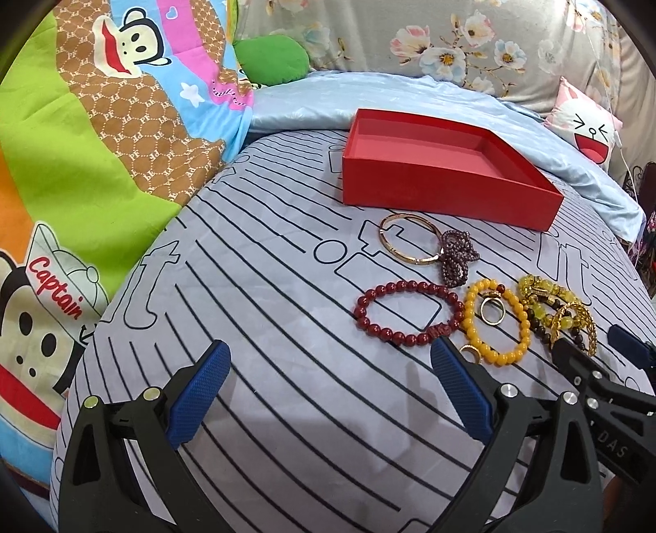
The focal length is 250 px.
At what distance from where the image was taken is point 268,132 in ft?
1.360

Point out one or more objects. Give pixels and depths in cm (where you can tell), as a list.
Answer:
- dark red bead bracelet (406,314)
- thin gold bangle (407,239)
- empty red box (451,172): 18.8 cm
- cartoon monkey quilt (82,143)

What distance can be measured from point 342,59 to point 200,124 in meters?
0.882

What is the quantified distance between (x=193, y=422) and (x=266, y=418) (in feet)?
0.167

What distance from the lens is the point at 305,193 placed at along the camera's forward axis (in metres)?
0.255

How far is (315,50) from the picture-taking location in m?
0.815

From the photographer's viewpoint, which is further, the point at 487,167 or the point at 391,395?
the point at 487,167

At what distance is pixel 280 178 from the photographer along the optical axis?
0.921 ft

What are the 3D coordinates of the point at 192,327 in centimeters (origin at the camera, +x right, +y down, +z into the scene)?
(-9.1, 4.1, 14.8)

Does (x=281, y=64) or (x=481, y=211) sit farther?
(x=281, y=64)

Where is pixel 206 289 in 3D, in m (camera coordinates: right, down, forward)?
(-0.089, 0.017, 0.170)

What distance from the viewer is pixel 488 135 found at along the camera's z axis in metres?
0.331

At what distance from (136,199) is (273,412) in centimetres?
29.2

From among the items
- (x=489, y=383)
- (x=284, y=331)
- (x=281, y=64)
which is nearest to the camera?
(x=489, y=383)

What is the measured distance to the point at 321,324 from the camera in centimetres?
15.1

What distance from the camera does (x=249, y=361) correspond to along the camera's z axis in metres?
0.134

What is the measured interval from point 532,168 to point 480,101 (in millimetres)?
765

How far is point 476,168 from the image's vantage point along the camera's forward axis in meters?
0.307
